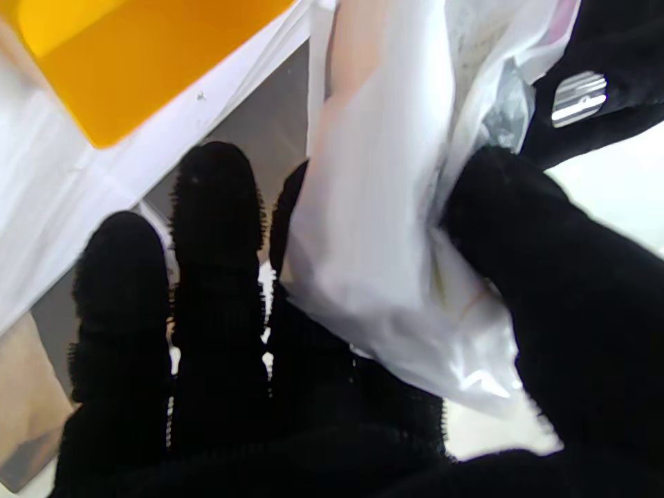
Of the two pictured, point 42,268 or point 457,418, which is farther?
point 457,418

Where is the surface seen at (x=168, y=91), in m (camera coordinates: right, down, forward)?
(-0.091, -0.087, 0.201)

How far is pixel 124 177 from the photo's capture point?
39.3cm

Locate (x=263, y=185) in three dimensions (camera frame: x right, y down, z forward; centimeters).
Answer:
(-9.5, -8.7, 51.3)

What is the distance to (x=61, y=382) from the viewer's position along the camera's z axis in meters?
0.47

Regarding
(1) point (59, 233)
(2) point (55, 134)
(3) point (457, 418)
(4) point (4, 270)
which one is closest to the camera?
(2) point (55, 134)

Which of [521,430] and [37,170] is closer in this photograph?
[37,170]

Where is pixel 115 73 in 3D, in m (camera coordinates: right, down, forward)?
(-0.117, -0.095, 0.192)

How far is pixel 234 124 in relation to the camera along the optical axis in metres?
0.51

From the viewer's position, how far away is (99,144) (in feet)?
0.59

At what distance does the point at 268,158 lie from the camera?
51.7 cm

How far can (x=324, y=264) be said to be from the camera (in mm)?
93

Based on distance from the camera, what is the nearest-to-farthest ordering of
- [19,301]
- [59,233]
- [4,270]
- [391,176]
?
[391,176]
[4,270]
[59,233]
[19,301]

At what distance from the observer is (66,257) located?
0.44 metres

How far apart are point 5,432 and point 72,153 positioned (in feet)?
1.40

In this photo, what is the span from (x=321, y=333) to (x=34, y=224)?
1.120 ft

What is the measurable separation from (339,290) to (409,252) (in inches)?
0.73

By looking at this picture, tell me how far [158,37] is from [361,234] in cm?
19.3

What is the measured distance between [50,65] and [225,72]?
0.791 feet

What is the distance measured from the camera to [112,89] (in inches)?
7.50

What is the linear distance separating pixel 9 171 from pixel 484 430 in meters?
0.63

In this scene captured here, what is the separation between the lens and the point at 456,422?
1.837 feet

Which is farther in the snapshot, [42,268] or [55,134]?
[42,268]
